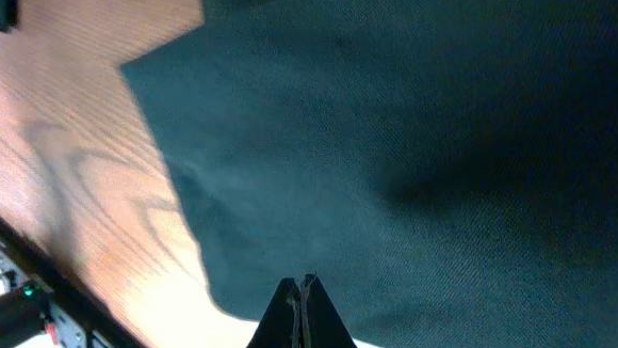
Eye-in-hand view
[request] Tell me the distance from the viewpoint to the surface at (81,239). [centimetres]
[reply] about 37.5 cm
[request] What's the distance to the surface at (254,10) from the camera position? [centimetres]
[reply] about 19.0 cm
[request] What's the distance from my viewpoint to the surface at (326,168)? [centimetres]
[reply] about 18.6 cm
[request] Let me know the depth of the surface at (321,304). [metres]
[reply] about 0.074 m
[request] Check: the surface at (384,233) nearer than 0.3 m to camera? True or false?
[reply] true
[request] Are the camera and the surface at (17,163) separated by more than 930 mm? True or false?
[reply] false
